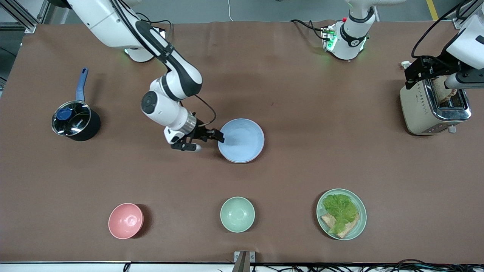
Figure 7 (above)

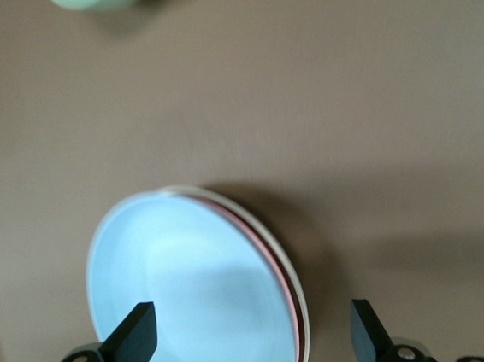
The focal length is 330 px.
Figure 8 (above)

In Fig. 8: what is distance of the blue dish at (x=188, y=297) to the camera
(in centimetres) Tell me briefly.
It's roughly 26.6 cm from the lens.
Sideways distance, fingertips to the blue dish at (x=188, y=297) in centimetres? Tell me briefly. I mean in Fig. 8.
It's 5.9 cm to the left.
